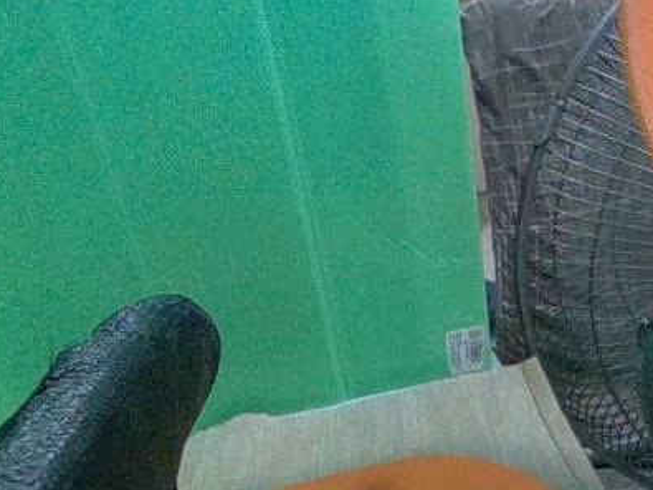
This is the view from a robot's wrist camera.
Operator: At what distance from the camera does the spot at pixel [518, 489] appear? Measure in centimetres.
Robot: 27.1 centimeters.
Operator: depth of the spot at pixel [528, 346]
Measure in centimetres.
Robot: 50.8 centimeters.
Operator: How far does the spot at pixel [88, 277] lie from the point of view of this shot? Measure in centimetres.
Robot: 33.2 centimeters.
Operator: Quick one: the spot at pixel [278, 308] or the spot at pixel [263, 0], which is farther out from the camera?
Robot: The spot at pixel [278, 308].
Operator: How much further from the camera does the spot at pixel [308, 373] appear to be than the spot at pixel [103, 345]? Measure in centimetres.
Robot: 28.1 centimeters.
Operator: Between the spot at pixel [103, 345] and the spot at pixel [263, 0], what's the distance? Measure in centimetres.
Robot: 24.5 centimeters.
